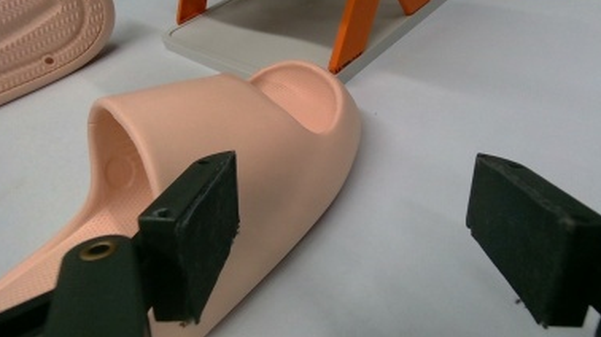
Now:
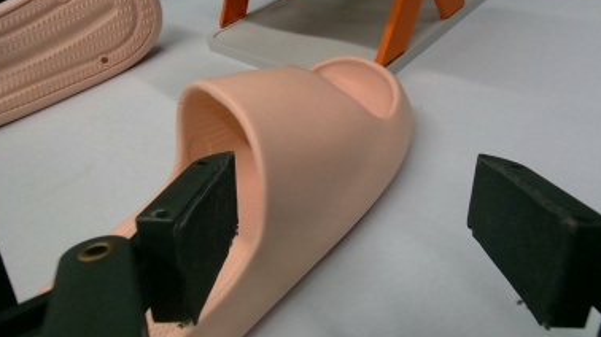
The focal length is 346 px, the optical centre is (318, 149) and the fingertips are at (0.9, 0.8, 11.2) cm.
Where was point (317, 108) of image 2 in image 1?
[239, 127]
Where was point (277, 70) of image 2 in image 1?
[203, 82]
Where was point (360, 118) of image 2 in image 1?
[292, 135]
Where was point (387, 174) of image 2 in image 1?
[329, 191]
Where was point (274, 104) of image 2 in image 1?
[184, 124]
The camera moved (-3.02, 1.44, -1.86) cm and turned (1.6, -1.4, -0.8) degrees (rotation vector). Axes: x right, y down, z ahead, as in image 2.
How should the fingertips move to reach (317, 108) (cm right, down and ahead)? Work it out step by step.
Same point in image 1: (239, 127)
Lens distortion: small
Corrected for the turn = (239, 127) rotated by (-1.6, 1.4, 0.8) degrees = (248, 136)
Disparity in x = 248 - 317 = -69 px
Pixels from centre = 248 - 318 = -70 px
Depth = (focal length × move right - pixels from centre × move ahead) / disparity = (346 × (-3.02) - (-70) × (-1.86)) / (-69) = (-1044.92 - 130.2) / (-69) = -1175.12 / (-69) = 17.0 cm
Right of the camera = (x - centre x) × depth / focal length = (317 - 318) × 17.0 / 346 = 0.0 cm
Down from the camera = (y - centre y) × depth / focal length = (108 - 149) × 17.0 / 346 = -2.0 cm
Offset = (right, down, depth) - fingertips = (0.0, -2.0, 17.0) - (0.9, 0.8, 11.2) = (-0.9, -2.8, 5.8) cm
Between the fingers? no
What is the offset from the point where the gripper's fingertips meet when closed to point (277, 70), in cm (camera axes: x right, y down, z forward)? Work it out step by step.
Same point in image 1: (203, 82)
Lens distortion: small
Corrected for the turn = (203, 82) rotated by (-1.6, 1.4, 0.8) degrees = (214, 91)
Disparity in x = 214 - 277 = -63 px
Pixels from centre = 214 - 318 = -104 px
Depth = (focal length × move right - pixels from centre × move ahead) / disparity = (346 × (-3.02) - (-104) × (-1.86)) / (-63) = (-1044.92 - 193.44) / (-63) = -1238.36 / (-63) = 19.7 cm
Right of the camera = (x - centre x) × depth / focal length = (277 - 318) × 19.7 / 346 = -2.3 cm
Down from the camera = (y - centre y) × depth / focal length = (70 - 149) × 19.7 / 346 = -4.5 cm
Offset = (right, down, depth) - fingertips = (-2.3, -4.5, 19.7) - (0.9, 0.8, 11.2) = (-3.2, -5.3, 8.5) cm
Between the fingers? no
